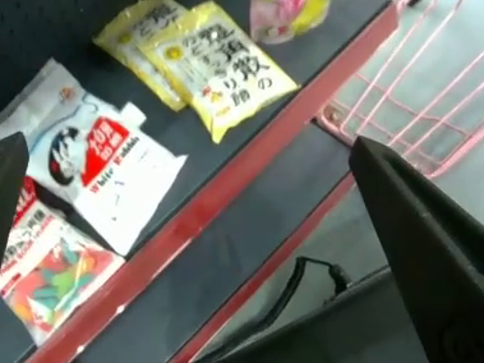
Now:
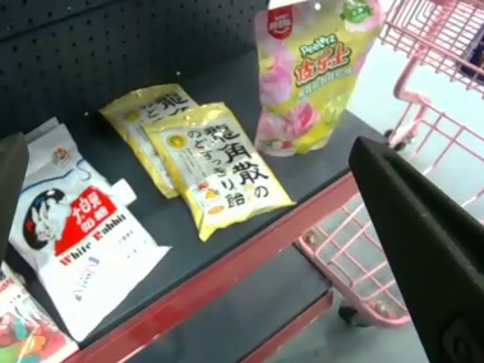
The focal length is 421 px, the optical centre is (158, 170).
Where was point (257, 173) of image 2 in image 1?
[257, 65]
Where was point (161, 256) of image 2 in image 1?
[181, 165]
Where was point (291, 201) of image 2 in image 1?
[296, 85]
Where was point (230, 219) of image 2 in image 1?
[239, 116]
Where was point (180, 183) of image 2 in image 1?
[185, 93]
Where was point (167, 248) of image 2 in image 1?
[185, 157]
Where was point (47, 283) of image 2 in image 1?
[83, 211]
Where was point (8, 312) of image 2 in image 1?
[57, 243]
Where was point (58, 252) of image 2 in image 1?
[85, 183]
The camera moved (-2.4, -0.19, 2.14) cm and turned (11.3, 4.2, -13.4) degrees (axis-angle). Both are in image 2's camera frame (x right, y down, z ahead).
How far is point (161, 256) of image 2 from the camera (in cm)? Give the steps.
Same point in image 1: (181, 165)
Lens distortion: small
Corrected for the turn = (181, 165) rotated by (-11.3, -4.2, 13.4) degrees = (141, 250)
Parallax in x = 141 − 161 = -20 px
Pixels from centre = 141 − 158 = -17 px
Depth = (focal length × move right − pixels from centre × move ahead) ÷ parallax = (421 × (-2.4) − (-17) × 2.14) ÷ (-20) = (-1010.4 − (-36.38)) ÷ (-20) = -974.02 ÷ (-20) = 48.7 cm
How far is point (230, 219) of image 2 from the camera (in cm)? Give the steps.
Same point in image 1: (239, 116)
Lens distortion: small
Corrected for the turn = (239, 116) rotated by (-11.3, -4.2, 13.4) degrees = (208, 215)
Parallax in x = 208 − 230 = -22 px
Pixels from centre = 208 − 158 = 50 px
Depth = (focal length × move right − pixels from centre × move ahead) ÷ parallax = (421 × (-2.4) − 50 × 2.14) ÷ (-22) = (-1010.4 − 107) ÷ (-22) = -1117.4 ÷ (-22) = 50.8 cm
